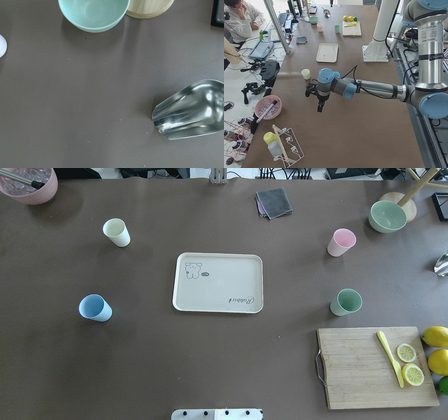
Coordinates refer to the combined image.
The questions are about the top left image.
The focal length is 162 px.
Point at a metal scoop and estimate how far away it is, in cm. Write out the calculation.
Position in the image: (190, 110)
Edges: (185, 87), (193, 136)
Apparent size = √((193 − 185)² + (136 − 87)²) = 50 px
Actual size ≈ 9.6 cm
Depth = focal length × actual size / apparent size = 162 × 9.6 / 50 = 31.1 cm
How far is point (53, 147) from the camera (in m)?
0.325
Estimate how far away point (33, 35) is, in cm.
35.2
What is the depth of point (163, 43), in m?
0.348
